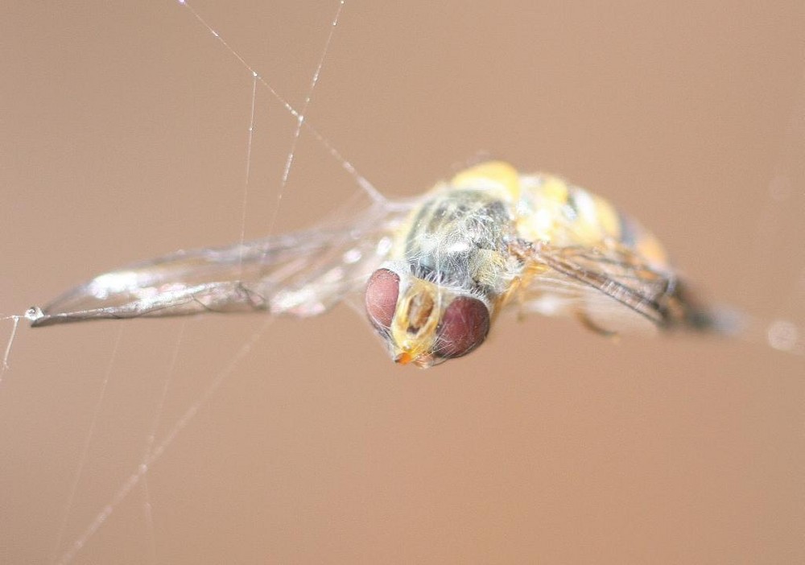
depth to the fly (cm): 2.4
